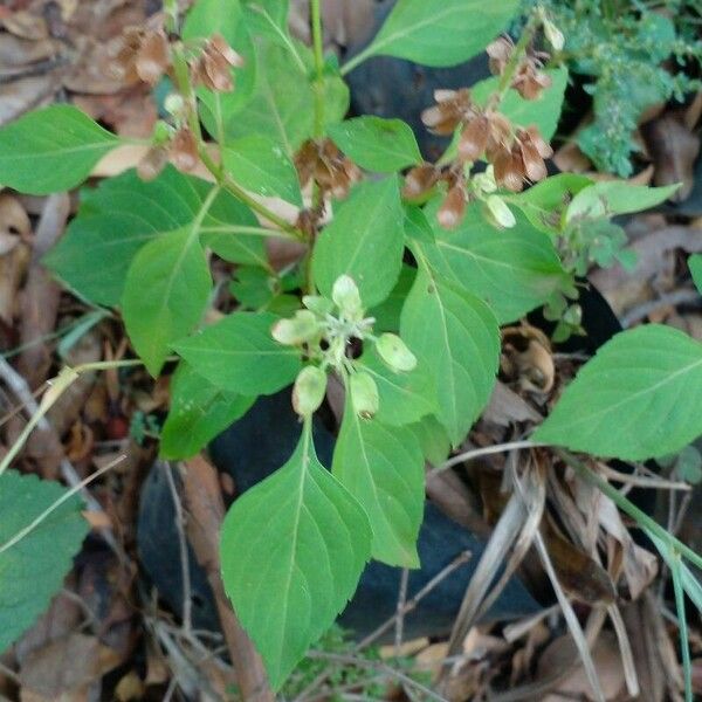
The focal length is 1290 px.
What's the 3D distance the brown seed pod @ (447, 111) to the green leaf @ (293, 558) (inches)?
4.1 in
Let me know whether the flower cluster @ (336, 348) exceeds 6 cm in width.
nope
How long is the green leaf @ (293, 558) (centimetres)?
5.8 cm
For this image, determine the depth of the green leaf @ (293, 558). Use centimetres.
29.0 cm
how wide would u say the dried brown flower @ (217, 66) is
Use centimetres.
0.9 cm
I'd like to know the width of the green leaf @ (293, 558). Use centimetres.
3.1 cm
